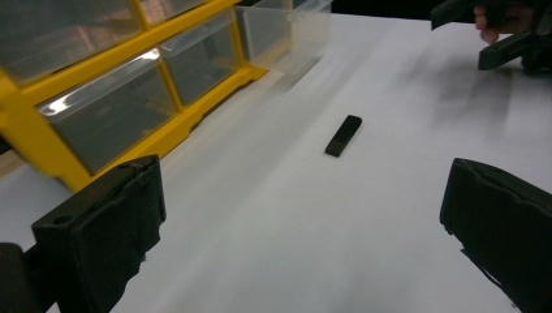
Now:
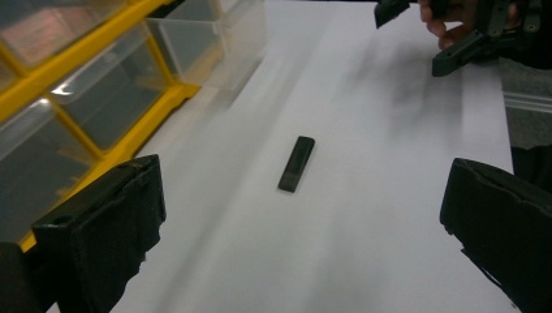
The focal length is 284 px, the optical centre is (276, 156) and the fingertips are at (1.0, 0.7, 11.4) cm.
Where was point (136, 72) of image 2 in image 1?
[214, 53]
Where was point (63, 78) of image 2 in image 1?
[170, 38]
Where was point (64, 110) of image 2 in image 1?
[165, 62]
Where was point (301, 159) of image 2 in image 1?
[348, 132]
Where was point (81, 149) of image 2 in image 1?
[168, 99]
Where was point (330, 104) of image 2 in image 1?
[379, 95]
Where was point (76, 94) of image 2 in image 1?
[176, 51]
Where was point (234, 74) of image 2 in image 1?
[299, 63]
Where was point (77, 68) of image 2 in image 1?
[181, 33]
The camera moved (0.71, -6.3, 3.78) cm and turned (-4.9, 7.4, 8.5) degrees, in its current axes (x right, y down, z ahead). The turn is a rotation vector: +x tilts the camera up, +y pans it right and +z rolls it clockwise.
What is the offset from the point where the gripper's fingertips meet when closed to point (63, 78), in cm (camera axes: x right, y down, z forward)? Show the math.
Same point in image 1: (170, 38)
Lens distortion: small
Without the rotation = (170, 38) rotated by (4.9, -7.4, -8.5) degrees = (100, 22)
Disparity in y = 22 − 78 = -56 px
Pixels from centre = 22 − 156 = -134 px
Depth = (focal length × move down − pixels from centre × move ahead) ÷ disparity = (284 × (-6.3) − (-134) × 3.78) ÷ (-56) = (-1789.2 − (-506.52)) ÷ (-56) = -1282.68 ÷ (-56) = 22.9 cm
Right of the camera ≈ -17.4 cm
Down from the camera ≈ -6.4 cm
Offset = (right, down, depth) − fingertips = (-17.4, -6.4, 22.9) − (1.0, 0.7, 11.4) = (-18.4, -7.1, 11.5) cm
Would the fingertips close on that exact spot? no
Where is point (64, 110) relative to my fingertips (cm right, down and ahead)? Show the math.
Same point in image 1: (165, 62)
Lens distortion: small
Without the rotation = (165, 62) rotated by (4.9, -7.4, -8.5) degrees = (100, 49)
Disparity in y = 49 − 110 = -61 px
Pixels from centre = 49 − 156 = -107 px
Depth = (focal length × move down − pixels from centre × move ahead) ÷ disparity = (284 × (-6.3) − (-107) × 3.78) ÷ (-61) = (-1789.2 − (-404.46)) ÷ (-61) = -1384.74 ÷ (-61) = 22.7 cm
Right of the camera ≈ -17.1 cm
Down from the camera ≈ -3.8 cm
Offset = (right, down, depth) − fingertips = (-17.1, -3.8, 22.7) − (1.0, 0.7, 11.4) = (-18.1, -4.5, 11.3) cm
Would the fingertips close on that exact spot? no
